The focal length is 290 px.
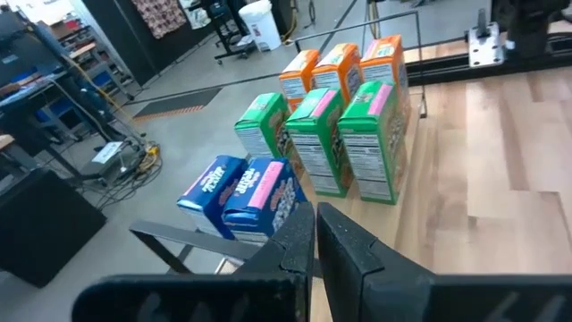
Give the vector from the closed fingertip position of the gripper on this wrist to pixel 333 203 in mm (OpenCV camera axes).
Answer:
(49, 32, 266)

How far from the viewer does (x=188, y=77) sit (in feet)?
15.250

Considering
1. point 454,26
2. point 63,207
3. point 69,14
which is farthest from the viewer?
point 69,14

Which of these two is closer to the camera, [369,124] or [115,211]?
[369,124]

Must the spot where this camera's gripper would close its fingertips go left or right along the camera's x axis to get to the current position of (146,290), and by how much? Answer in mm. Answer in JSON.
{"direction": "left", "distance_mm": 28}

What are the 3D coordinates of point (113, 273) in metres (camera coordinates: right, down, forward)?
(-1.120, 0.699, 1.829)

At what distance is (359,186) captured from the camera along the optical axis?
34.3cm

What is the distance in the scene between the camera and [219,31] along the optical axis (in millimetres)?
4399

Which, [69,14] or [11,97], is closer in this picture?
[11,97]

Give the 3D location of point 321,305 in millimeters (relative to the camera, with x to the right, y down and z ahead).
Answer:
(32, 139, 282)

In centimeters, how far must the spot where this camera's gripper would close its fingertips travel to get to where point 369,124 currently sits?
18.7

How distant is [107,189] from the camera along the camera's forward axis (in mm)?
2751

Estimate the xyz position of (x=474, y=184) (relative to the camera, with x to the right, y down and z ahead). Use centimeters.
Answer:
(24.0, 2.7, 37.1)

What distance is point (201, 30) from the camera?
5928 millimetres

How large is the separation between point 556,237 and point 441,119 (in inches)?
9.73

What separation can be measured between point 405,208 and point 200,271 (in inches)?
57.86

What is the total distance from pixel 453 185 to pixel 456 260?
111 mm

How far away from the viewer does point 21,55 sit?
252.9 cm

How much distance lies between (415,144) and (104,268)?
2141 mm

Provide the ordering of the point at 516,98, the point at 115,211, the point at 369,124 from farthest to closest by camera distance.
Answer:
the point at 115,211, the point at 516,98, the point at 369,124

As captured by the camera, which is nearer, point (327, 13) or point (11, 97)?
point (11, 97)

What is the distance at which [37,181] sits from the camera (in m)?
1.888

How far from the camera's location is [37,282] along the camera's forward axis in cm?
190.7

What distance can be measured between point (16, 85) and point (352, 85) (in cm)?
339.6

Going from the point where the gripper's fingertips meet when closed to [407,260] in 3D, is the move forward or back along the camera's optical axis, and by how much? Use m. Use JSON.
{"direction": "back", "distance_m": 0.046}

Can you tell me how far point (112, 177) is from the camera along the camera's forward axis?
2.849 metres

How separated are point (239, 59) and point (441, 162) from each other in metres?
4.336
